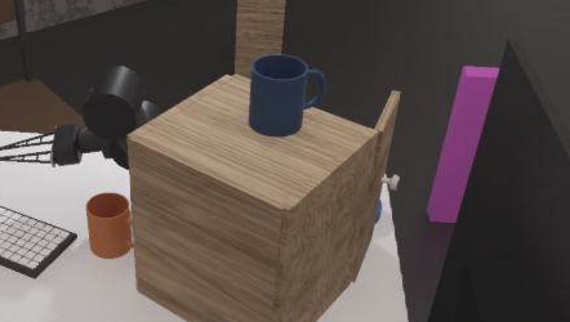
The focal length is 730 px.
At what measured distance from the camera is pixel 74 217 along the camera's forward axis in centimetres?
141.0

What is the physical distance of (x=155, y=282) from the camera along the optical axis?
3.970 ft

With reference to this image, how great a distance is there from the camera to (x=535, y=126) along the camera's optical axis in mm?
1325

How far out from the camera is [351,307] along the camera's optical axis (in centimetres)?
127.3

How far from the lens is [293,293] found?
1090 millimetres

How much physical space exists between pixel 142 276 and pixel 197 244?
0.604 feet

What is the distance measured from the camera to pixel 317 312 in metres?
1.224

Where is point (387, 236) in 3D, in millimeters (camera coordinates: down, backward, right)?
(147, -1440, 197)

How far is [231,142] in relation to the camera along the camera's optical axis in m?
1.086

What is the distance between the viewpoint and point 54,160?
4.461ft

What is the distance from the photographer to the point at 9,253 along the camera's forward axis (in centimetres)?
128.4

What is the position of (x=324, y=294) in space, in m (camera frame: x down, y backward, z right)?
(0.222, -1.216, 0.065)

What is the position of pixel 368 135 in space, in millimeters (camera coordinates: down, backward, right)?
(-37, -1126, 124)
